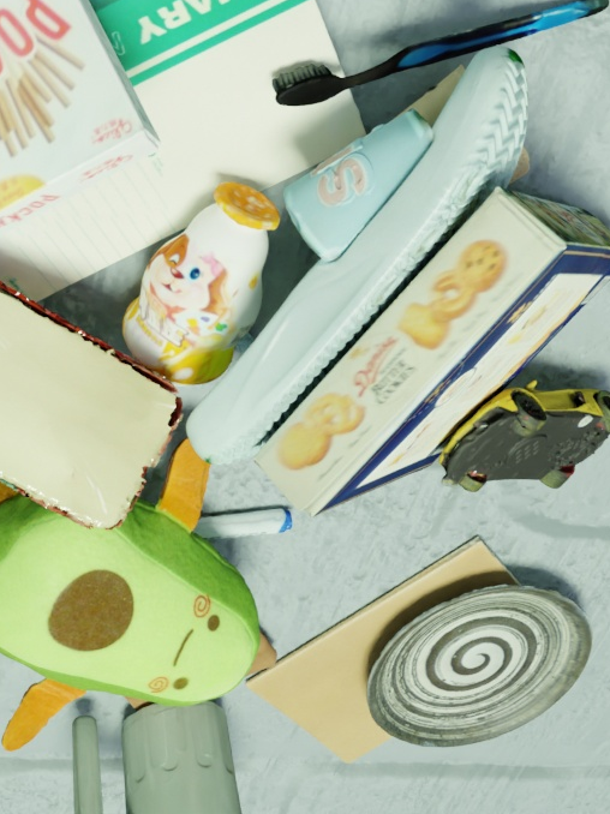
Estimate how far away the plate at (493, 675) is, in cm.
83.5
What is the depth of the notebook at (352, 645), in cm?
84.1
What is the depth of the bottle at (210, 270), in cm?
57.4
